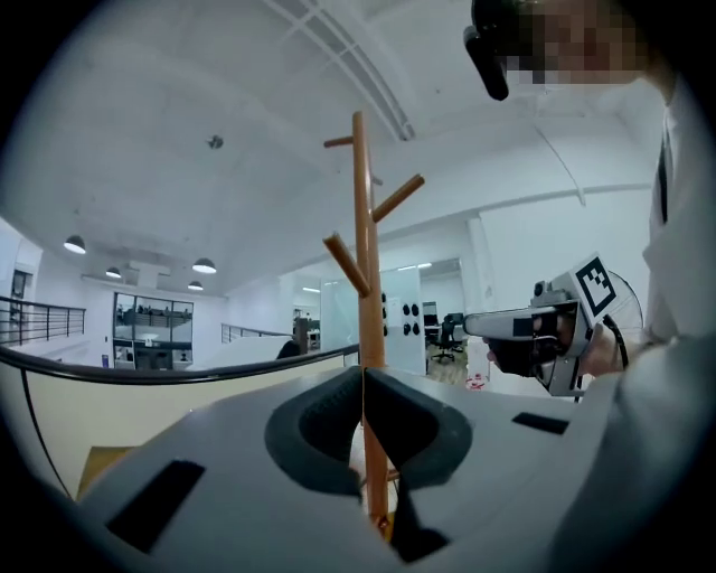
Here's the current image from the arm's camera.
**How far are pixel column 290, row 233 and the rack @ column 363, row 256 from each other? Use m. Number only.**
3.08

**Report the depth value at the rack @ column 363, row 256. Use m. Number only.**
0.23

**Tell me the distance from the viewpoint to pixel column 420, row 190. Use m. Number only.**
1.61

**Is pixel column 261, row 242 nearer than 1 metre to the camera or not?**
No

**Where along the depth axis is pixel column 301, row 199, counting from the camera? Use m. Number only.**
2.82

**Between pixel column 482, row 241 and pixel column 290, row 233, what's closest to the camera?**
pixel column 482, row 241

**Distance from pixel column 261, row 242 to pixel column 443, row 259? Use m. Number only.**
4.00

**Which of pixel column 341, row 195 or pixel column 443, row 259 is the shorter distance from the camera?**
pixel column 341, row 195

